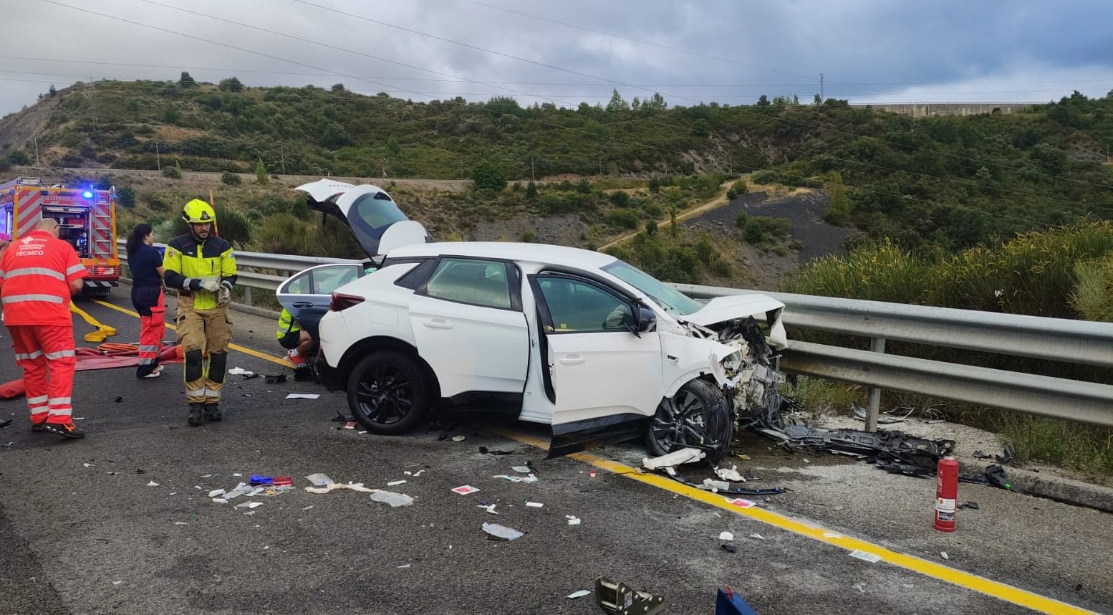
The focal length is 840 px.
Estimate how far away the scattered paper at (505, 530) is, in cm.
463.7
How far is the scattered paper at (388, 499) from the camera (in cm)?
518.4
